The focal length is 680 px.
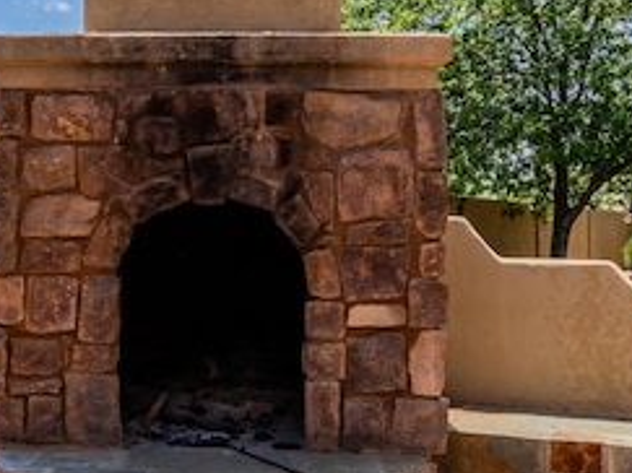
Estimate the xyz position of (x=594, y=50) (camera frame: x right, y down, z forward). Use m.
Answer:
(3.78, -2.60, 10.38)

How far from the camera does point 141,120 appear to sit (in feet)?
12.2

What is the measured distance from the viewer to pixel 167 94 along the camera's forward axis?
374 centimetres

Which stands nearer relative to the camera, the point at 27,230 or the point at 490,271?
the point at 27,230

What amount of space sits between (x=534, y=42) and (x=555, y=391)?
680 centimetres

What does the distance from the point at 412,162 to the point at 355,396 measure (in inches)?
53.2

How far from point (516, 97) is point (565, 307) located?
5.92m

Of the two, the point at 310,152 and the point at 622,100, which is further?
the point at 622,100

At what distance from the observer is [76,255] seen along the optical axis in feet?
12.1

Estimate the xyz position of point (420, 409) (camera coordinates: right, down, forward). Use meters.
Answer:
(0.55, 0.97, 3.94)

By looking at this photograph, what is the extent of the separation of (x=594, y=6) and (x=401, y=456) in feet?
28.1

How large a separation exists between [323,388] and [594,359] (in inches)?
89.9

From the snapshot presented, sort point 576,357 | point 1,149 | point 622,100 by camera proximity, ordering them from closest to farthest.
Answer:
point 1,149 → point 576,357 → point 622,100

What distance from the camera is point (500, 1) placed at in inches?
418

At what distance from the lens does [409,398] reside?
155 inches

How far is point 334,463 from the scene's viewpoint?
3.74 metres

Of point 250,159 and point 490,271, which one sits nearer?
point 250,159

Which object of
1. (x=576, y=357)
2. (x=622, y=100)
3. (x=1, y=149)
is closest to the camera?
(x=1, y=149)

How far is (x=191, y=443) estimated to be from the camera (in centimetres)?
394

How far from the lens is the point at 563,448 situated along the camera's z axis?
4.53 meters

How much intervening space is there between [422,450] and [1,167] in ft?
9.32

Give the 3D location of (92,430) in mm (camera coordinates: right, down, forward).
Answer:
(-1284, 1102, 3711)

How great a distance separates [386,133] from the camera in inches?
154
